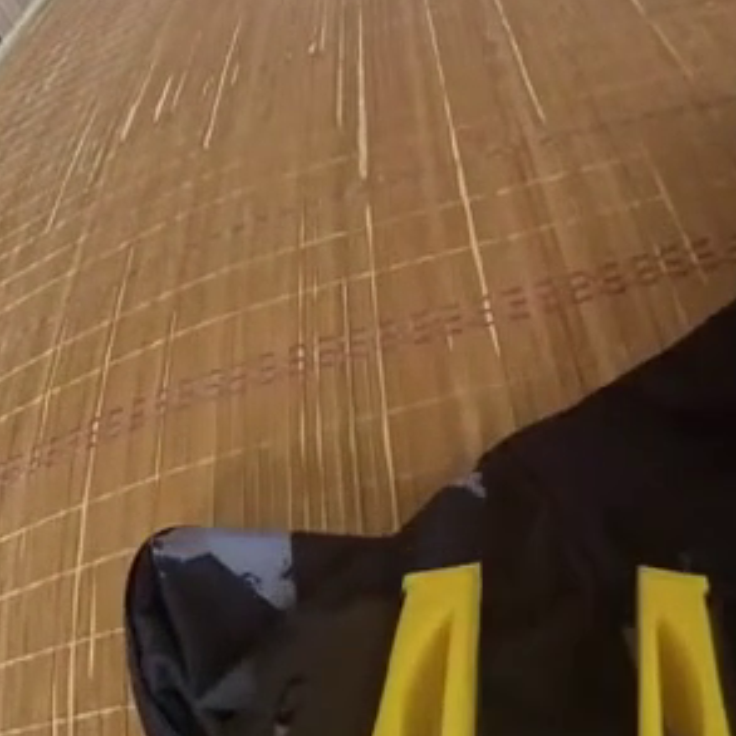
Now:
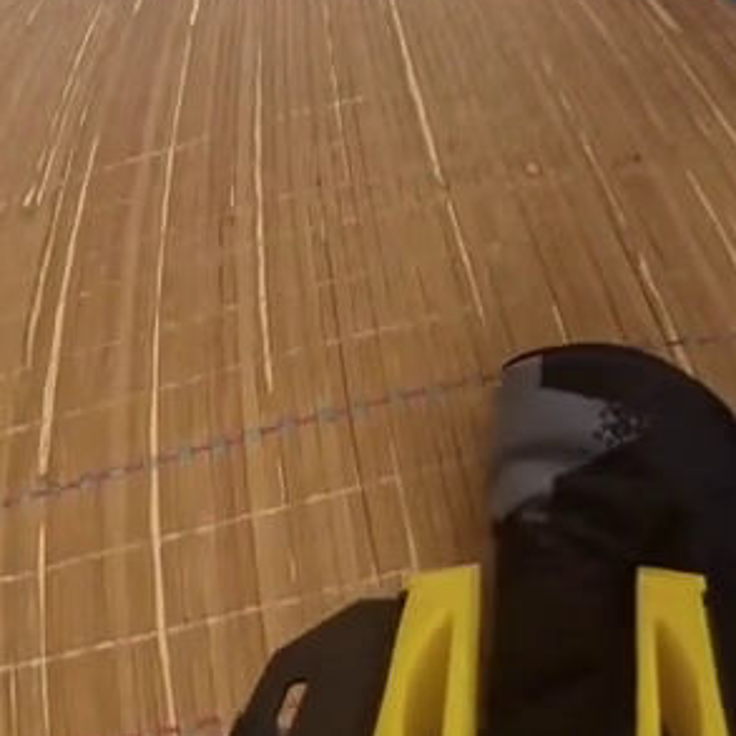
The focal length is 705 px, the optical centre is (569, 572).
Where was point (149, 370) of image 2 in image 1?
[448, 119]
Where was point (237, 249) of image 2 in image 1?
[503, 57]
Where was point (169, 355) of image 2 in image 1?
[463, 111]
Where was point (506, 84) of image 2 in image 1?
out of view
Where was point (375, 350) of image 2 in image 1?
[621, 98]
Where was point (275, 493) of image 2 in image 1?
[560, 169]
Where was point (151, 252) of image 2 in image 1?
[433, 64]
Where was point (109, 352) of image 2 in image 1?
[412, 114]
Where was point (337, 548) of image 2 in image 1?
[611, 192]
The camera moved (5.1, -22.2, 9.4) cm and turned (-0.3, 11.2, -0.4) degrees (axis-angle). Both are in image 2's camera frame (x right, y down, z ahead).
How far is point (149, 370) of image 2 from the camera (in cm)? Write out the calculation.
Match in image 1: (448, 119)
Lens distortion: too large to triangulate
Depth ≈ 32.3 cm
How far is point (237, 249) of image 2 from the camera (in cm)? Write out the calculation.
Match in image 1: (503, 57)
Lens distortion: too large to triangulate
Depth ≈ 35.4 cm
